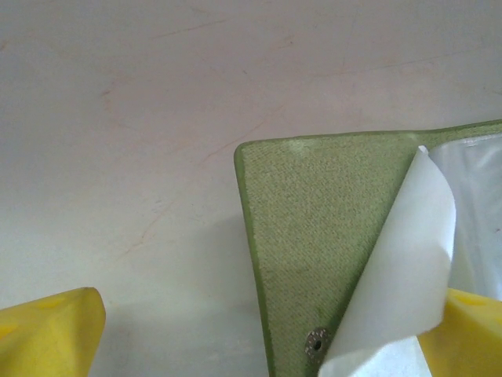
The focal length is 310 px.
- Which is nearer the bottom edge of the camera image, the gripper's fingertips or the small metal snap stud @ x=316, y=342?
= the small metal snap stud @ x=316, y=342
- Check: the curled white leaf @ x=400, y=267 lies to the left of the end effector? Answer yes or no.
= no
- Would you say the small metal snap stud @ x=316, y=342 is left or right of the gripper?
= right
